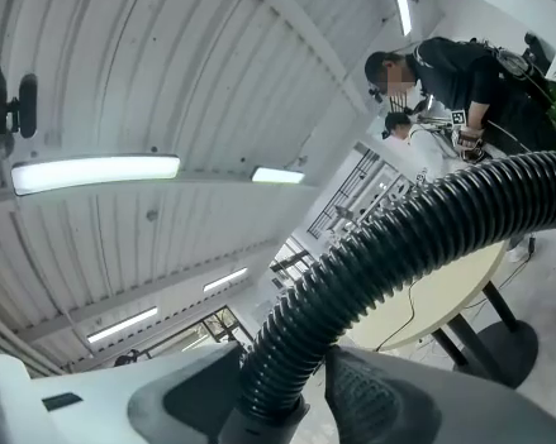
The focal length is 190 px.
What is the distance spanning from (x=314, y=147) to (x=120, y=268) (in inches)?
141.43

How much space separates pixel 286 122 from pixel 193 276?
2.974 metres

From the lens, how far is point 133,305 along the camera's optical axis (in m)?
2.542

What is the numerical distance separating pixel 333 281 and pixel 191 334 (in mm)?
5761

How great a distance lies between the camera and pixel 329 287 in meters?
0.091

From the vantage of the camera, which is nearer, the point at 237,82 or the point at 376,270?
the point at 376,270

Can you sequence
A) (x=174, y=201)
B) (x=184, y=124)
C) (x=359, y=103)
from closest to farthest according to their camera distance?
(x=184, y=124) < (x=174, y=201) < (x=359, y=103)

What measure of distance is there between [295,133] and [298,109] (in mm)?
393

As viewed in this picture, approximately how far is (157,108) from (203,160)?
0.774 metres

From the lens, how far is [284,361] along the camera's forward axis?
0.291ft

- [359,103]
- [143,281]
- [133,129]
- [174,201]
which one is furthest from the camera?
[359,103]

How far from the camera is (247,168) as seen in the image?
268.0cm

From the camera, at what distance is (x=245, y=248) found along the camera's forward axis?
14.560ft

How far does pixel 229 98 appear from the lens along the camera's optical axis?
5.824 ft

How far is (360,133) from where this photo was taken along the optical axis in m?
3.656

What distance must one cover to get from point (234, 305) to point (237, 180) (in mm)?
3857

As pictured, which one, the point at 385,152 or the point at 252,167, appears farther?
the point at 385,152

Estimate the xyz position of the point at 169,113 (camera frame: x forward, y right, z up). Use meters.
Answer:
(1.470, -0.927, 0.963)

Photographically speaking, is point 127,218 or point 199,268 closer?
point 127,218

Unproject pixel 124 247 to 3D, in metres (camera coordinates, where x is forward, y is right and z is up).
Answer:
(1.961, -1.847, -0.246)

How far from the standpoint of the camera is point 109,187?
1.299 metres

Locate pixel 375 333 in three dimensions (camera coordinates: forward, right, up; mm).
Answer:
(674, 418, -462)

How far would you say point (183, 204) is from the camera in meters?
2.290
